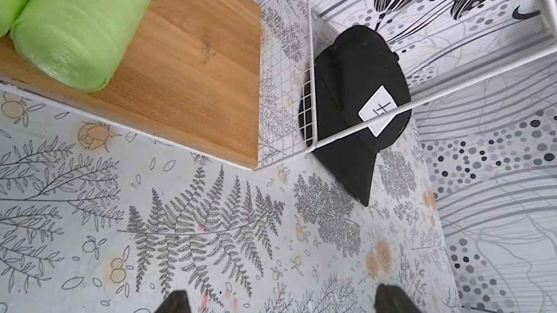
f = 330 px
[request] What's the offset between my fingertips and the outer green roll @ (75, 26), per axis of my own frame?
A: 10.9 centimeters left, then 4.9 centimeters down, then 11.3 centimeters forward
B: 10.9 centimeters left, then 4.9 centimeters up, then 11.3 centimeters forward
C: 10.9 centimeters right, then 4.9 centimeters up, then 11.3 centimeters forward
D: 10.9 centimeters right, then 4.9 centimeters down, then 11.3 centimeters forward
[reply] B
[request] Would you need to slide right to line up with the black cap @ (361, 87)?
A: Yes
B: No
[reply] A
[request] How far ahead along the tool axis is the black cap @ (361, 87) from the TCP?
A: 34.1 centimeters
B: 16.2 centimeters
C: 23.5 centimeters
[reply] A
